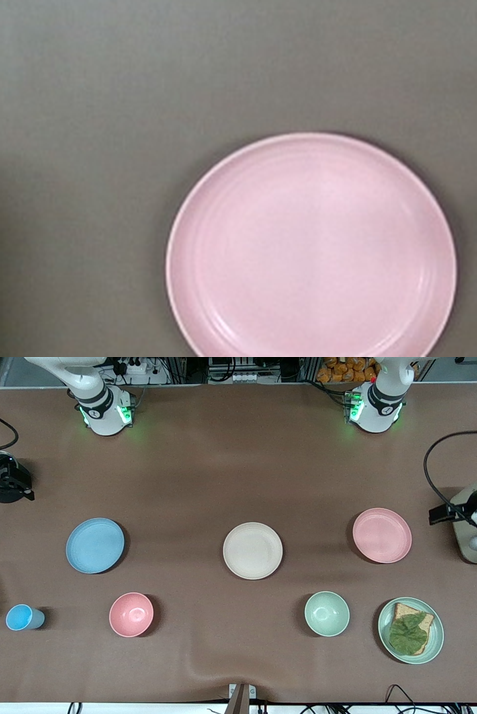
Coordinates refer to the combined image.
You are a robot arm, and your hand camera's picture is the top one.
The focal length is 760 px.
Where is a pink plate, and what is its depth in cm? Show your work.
Position in the image: (310, 270)
Opposite edges: (166, 271), (456, 271)
Span in pixels = 456 - 166 = 290 px
Real span ≈ 20.2 cm
Depth = focal length × real span / span in pixels = 760 × 20.2 / 290 = 52.9 cm
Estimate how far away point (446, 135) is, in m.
0.518
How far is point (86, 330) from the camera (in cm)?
55.5
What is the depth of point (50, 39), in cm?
51.0
